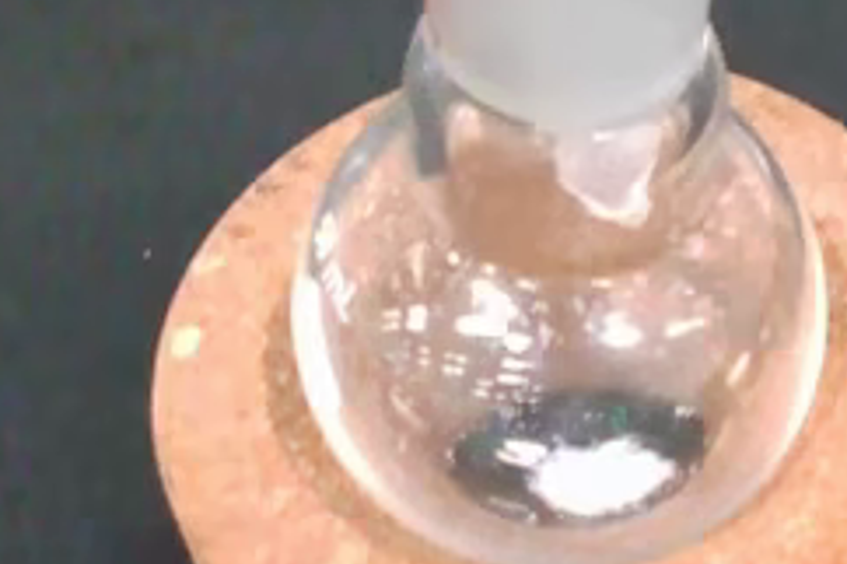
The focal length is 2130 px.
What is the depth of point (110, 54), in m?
0.268
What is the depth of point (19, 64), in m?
0.268
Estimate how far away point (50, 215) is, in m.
0.252
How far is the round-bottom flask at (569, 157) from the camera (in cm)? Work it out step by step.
Real size: about 3.7 cm
Opposite edges: (348, 157), (768, 157)
Apparent size = 768 - 348 = 420 px
Depth = focal length * real size / apparent size = 2130 * 3.7 / 420 = 18.8 cm
